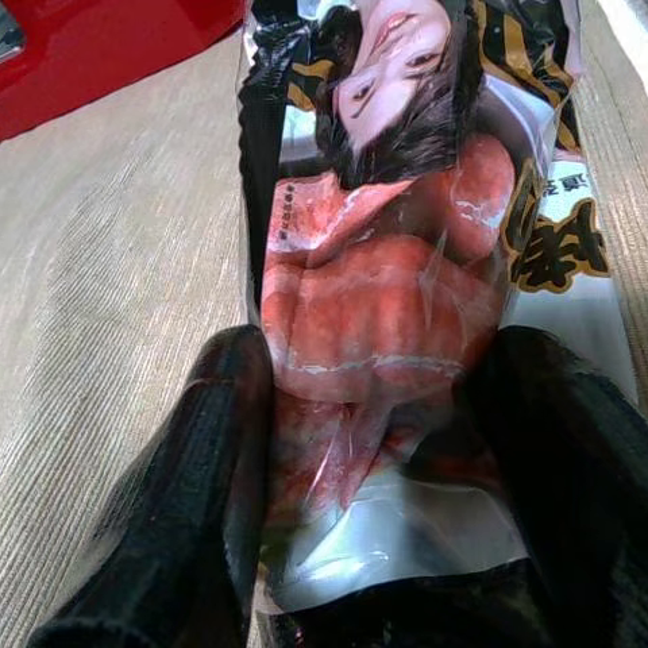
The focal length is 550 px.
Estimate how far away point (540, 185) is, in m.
0.10
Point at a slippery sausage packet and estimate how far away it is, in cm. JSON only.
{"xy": [423, 219], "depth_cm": 8.7}
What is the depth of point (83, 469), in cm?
13.2
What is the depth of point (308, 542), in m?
0.09
